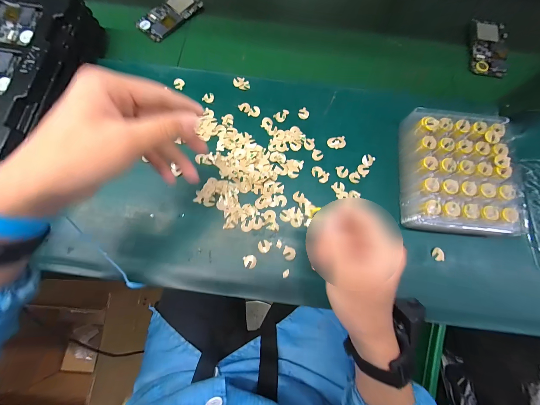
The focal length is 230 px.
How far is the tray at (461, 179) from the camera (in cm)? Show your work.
Edges: (461, 112), (461, 233)
Physical span ~ 18.3 cm
Apparent span = 233 - 112 = 121 px
Depth = focal length * physical span / apparent span = 230 * 18.3 / 121 = 34.8 cm
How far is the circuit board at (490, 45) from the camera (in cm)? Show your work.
Edges: (488, 21), (487, 76)
Physical span ~ 9.7 cm
Apparent span = sqrt((488 - 487)**2 + (76 - 21)**2) = 55 px
Depth = focal length * physical span / apparent span = 230 * 9.7 / 55 = 40.6 cm
